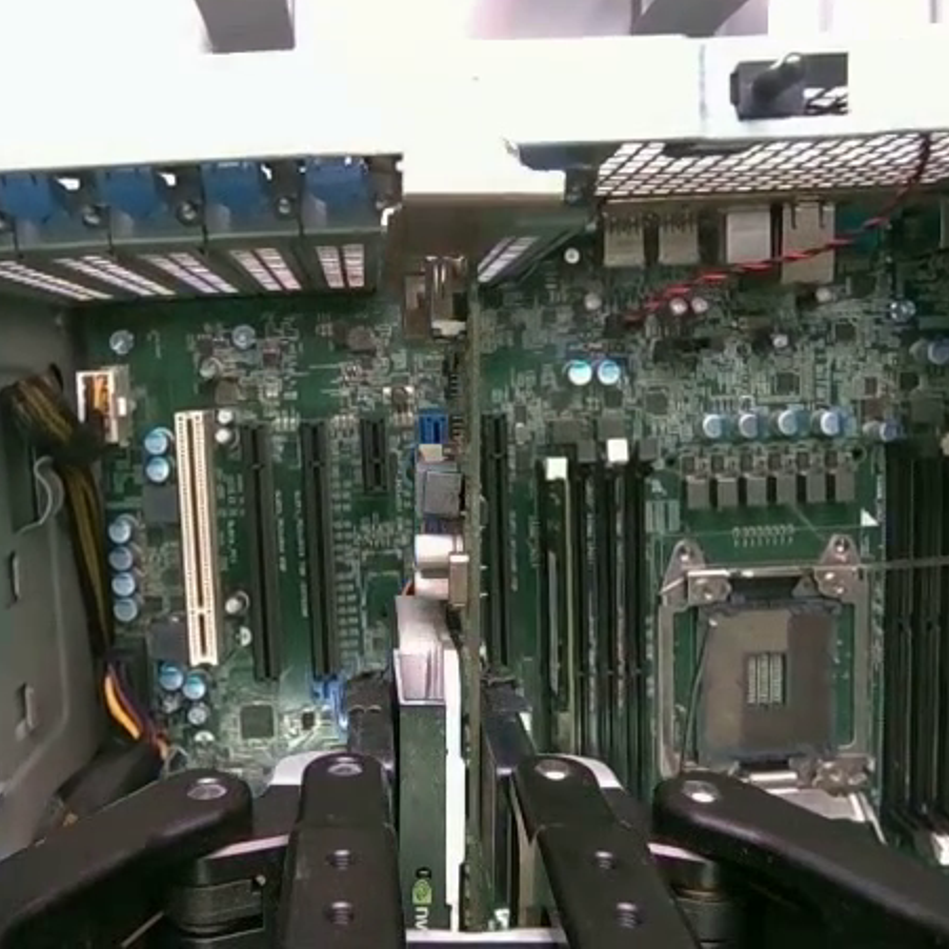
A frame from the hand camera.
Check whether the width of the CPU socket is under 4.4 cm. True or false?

false

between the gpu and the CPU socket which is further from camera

the CPU socket

